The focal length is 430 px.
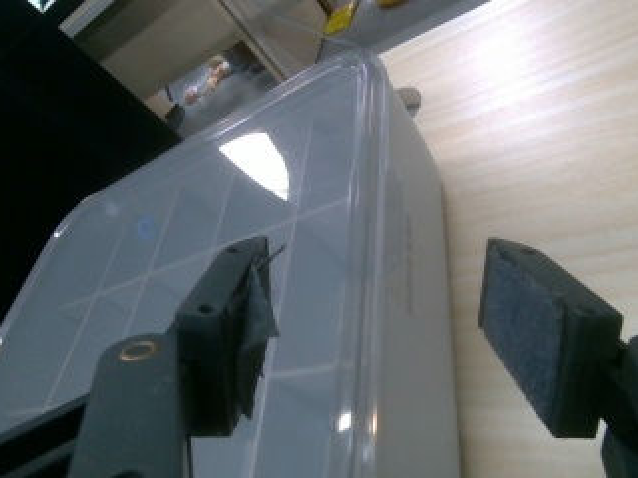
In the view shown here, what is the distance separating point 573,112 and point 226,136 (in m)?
0.21

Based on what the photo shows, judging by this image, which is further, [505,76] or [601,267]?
[505,76]

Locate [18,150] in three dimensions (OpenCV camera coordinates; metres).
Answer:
(-0.913, -0.271, 1.349)

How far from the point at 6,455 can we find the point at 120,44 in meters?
2.06

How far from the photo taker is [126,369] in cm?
6.4

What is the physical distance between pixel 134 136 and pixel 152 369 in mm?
1640

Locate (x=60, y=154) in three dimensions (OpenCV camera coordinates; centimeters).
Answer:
(-82.7, -27.2, 141.6)

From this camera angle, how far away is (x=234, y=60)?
243.8 centimetres

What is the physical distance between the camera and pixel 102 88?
144.5 centimetres

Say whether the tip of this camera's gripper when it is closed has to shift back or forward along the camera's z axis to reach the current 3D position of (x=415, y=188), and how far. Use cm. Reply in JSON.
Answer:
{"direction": "forward", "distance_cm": 9.5}

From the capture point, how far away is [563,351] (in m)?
0.07

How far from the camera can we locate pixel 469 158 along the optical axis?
25.1 cm

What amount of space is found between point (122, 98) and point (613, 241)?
5.247 ft

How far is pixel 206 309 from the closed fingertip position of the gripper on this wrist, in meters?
0.05

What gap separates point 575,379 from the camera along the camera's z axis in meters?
0.07

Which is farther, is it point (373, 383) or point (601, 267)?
point (601, 267)

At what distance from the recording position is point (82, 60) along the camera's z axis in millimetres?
1388

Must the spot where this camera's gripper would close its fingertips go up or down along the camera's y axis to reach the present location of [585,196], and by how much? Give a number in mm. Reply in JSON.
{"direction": "up", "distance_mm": 27}

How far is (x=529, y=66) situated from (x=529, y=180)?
85mm

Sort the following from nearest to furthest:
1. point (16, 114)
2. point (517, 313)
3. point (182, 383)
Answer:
point (182, 383) → point (517, 313) → point (16, 114)

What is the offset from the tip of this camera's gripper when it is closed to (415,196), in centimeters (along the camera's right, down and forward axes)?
(3.2, -2.7, 9.1)

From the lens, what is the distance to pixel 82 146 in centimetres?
143.9

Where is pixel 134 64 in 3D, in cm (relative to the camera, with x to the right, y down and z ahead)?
(-78.2, -74.2, 186.4)

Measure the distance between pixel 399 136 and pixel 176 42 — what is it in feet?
6.08

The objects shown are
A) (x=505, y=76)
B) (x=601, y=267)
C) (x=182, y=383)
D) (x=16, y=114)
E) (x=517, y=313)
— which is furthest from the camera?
(x=16, y=114)

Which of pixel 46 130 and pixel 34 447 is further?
pixel 46 130

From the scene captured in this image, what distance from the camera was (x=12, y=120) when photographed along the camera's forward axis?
1.33 meters
